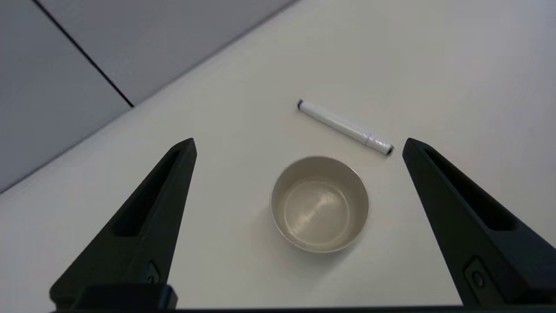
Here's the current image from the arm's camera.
The estimated depth of the bare tabletop @ x=434, y=65 from the camera is 45.0 centimetres.
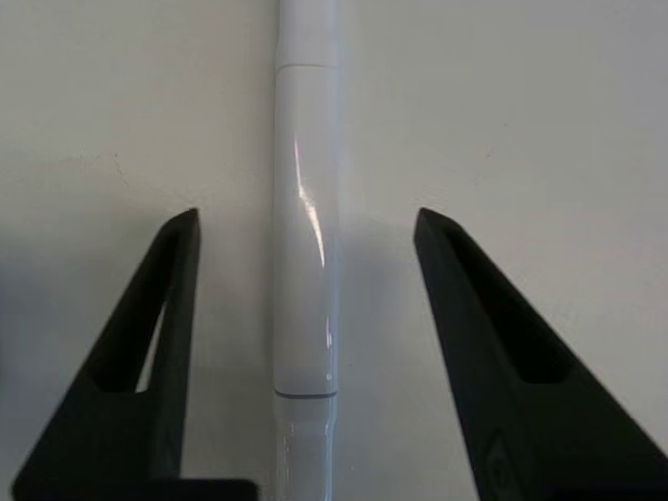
The estimated depth of pixel x=134, y=184 from the camera is 13.6 centimetres.
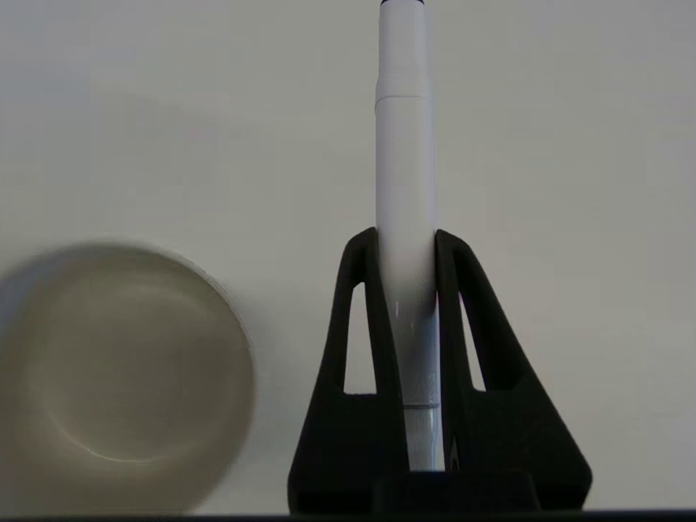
The estimated depth of the bowl @ x=99, y=376 from the camera is 22.7 centimetres.
